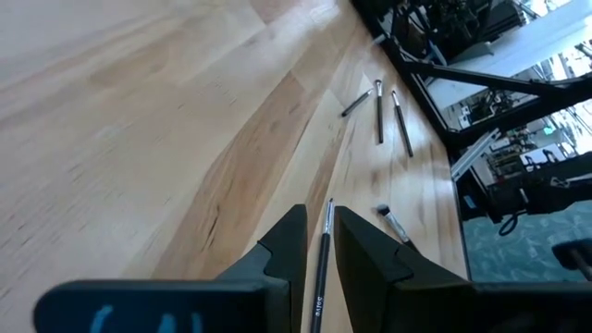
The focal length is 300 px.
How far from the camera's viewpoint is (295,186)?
0.221 m

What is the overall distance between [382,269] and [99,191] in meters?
0.116

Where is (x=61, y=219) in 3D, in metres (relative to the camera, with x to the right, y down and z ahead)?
(-0.087, 0.019, 0.109)

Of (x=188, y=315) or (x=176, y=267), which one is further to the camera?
(x=176, y=267)

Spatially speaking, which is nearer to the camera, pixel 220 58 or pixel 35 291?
pixel 35 291

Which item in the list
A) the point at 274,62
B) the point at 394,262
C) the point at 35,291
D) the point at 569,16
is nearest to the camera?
the point at 394,262

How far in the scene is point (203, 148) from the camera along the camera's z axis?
171 millimetres

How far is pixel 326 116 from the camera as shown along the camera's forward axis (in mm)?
302

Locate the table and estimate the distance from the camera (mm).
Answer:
(264, 171), 201 mm

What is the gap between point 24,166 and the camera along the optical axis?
0.350 ft

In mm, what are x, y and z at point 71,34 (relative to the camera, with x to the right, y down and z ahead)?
(-105, -63, 138)

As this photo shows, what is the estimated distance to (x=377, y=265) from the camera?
6.6 cm

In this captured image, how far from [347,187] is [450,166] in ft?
1.616

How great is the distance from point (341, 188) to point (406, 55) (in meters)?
0.489

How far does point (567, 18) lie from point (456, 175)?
313.2 centimetres

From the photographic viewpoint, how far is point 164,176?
146mm

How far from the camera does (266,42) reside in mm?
270

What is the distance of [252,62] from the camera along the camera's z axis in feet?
0.790
